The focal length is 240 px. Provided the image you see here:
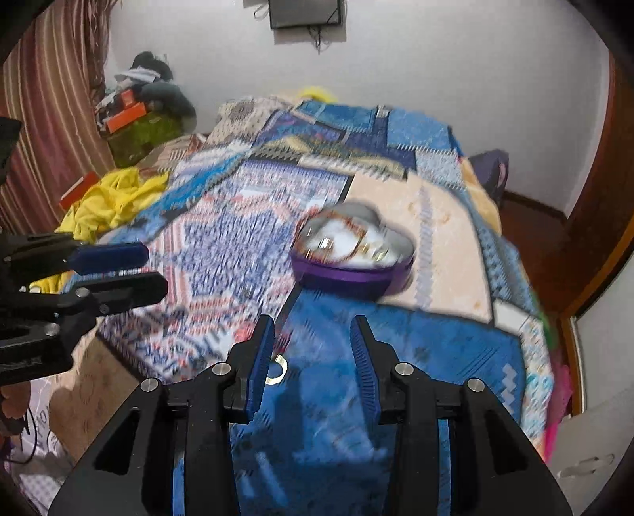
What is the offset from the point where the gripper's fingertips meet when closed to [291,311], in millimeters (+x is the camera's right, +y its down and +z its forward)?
(-15, 2, 61)

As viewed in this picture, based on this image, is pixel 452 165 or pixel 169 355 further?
pixel 452 165

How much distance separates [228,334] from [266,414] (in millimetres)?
70

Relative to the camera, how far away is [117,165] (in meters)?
1.333

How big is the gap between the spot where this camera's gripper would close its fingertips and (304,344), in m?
0.045

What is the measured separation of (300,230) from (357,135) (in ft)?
1.928

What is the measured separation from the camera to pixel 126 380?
129mm

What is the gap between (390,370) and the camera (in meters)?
0.078

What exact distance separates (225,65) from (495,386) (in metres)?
1.821

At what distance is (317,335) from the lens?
17.2 centimetres

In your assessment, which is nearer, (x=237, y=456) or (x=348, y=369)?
(x=237, y=456)

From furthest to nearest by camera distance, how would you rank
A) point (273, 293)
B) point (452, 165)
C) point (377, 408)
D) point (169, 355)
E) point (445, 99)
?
point (445, 99)
point (452, 165)
point (273, 293)
point (169, 355)
point (377, 408)

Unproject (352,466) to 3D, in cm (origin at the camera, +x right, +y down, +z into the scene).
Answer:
(2.6, 12.0, 10.6)

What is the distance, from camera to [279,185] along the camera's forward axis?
12.51 inches

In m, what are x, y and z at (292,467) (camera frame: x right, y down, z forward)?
(-0.009, 0.121, 0.107)

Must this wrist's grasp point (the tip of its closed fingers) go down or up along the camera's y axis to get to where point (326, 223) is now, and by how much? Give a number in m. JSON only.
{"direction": "up", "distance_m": 0.072}

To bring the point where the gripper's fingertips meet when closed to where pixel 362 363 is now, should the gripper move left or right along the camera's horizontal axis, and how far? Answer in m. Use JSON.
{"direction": "right", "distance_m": 0.022}

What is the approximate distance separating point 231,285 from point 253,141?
1.555 feet

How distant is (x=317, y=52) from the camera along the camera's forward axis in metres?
1.005

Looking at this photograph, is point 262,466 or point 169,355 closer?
point 262,466

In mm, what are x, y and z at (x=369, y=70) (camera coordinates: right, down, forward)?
(336, -1070, 1023)

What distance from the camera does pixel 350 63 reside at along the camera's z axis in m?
1.019

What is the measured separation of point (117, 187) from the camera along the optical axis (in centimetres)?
54.0

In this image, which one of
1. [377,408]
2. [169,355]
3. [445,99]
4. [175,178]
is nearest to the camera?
[377,408]

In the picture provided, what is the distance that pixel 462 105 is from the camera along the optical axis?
991 millimetres

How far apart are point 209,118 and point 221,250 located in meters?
1.718

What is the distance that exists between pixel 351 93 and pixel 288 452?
5.043 ft
